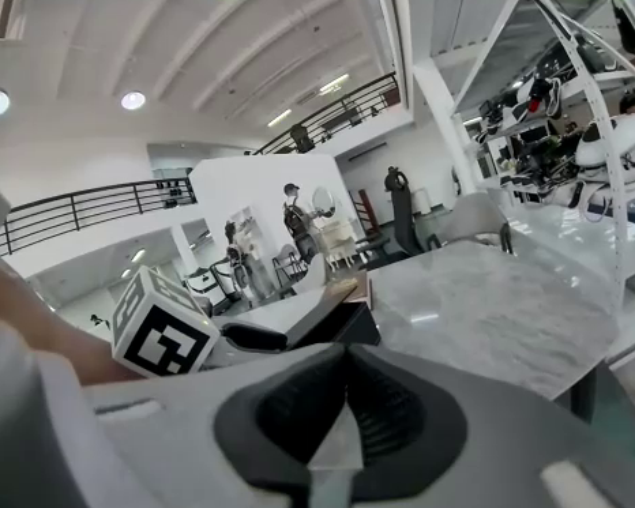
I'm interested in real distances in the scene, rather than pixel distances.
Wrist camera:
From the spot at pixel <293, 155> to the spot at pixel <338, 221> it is 1.56 meters.
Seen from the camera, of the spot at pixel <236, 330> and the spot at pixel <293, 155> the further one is the spot at pixel <293, 155>.
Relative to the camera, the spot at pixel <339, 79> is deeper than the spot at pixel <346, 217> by 2.30 meters.
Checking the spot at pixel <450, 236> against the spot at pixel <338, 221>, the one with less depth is the spot at pixel <450, 236>.
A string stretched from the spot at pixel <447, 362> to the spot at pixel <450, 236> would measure 1.21 meters.
